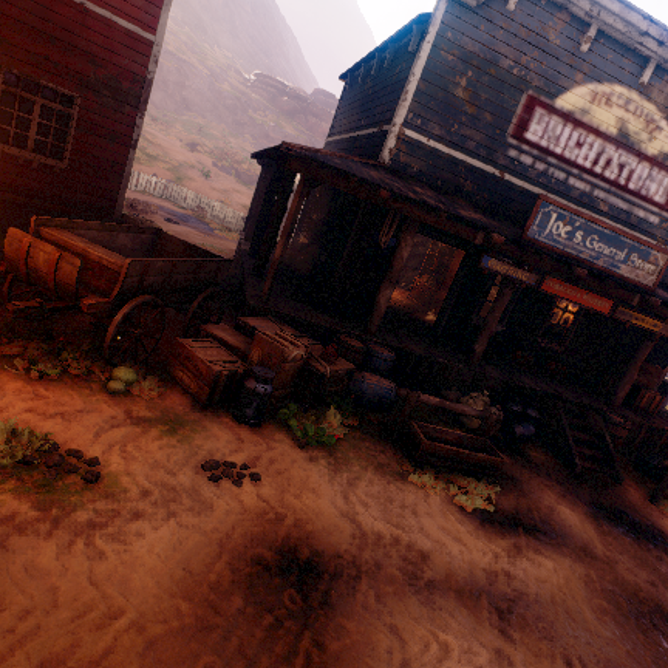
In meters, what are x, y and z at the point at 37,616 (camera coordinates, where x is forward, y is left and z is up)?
(3.34, 2.02, -1.93)

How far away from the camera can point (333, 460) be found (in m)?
6.81

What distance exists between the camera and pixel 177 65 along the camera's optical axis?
46.1 meters

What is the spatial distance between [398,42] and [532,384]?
8666mm

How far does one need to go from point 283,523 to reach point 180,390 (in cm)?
284

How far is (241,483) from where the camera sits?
551cm

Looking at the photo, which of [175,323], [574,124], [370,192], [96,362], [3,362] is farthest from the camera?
[574,124]

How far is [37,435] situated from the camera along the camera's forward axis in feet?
16.4

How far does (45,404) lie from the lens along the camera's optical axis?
566cm

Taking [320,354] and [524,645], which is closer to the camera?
[524,645]

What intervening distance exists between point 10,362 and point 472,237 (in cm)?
770

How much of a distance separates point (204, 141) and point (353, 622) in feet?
134

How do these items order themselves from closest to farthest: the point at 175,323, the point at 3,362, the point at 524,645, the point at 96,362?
1. the point at 524,645
2. the point at 3,362
3. the point at 96,362
4. the point at 175,323

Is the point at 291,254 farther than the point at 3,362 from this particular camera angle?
Yes

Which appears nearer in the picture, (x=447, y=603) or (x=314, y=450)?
(x=447, y=603)

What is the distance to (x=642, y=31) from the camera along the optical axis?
10576mm

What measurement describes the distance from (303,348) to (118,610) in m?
4.45

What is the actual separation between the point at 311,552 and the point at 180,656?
5.60 feet

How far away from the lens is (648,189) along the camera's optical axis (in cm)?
1206

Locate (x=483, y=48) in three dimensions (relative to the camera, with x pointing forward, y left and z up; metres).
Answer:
(10.32, -3.08, 5.87)

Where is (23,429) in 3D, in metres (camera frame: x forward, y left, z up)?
(4.93, 3.09, -0.95)

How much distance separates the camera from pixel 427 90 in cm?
1037

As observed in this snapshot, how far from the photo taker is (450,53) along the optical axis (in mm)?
10219
